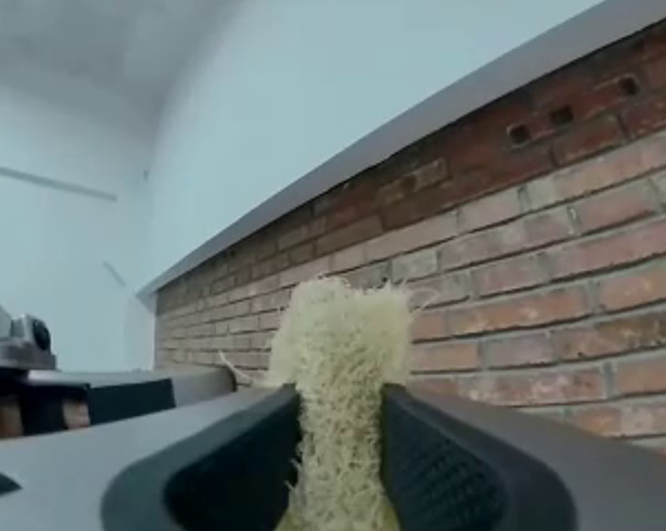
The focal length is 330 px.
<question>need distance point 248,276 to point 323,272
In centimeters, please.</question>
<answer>Around 42.9 cm.</answer>
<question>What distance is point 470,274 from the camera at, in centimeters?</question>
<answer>Around 56.6 cm.</answer>
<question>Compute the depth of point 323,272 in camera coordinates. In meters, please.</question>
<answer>Around 0.874 m.</answer>
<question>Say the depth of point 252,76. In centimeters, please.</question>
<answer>Around 109.4 cm.</answer>
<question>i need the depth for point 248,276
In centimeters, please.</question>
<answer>Around 119.6 cm.</answer>
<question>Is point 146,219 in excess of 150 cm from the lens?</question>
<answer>Yes.</answer>
